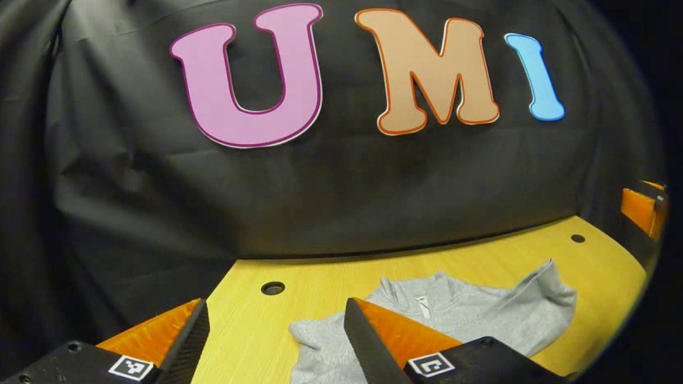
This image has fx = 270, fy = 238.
What's the range from the camera to the garment at (474,317)? (in centimeters) Round it.
Answer:
36 cm
What's the range from the camera to the counter at (259,383)? (in centimeters) Round it.
Answer:
26 cm
What's the range from the camera to the spot at (117,226)? (in centimeters) Round it.
Answer:
41 cm
What's the range from the camera to the spot at (279,323)? (in centimeters) Round it.
Answer:
40 cm
What's the range from the camera to the spot at (483,195)? (in centimeters) Round it.
Answer:
53 cm
What's the range from the camera to the spot at (331,104)? (in centimeters) Round it.
Answer:
42 cm
Depth of the spot at (150,174) from the viewer? (in centimeters) Round it.
Answer:
42 cm
Looking at this photo, what's the depth of the spot at (119,277)? (in centimeters) Round it.
Answer:
43 cm
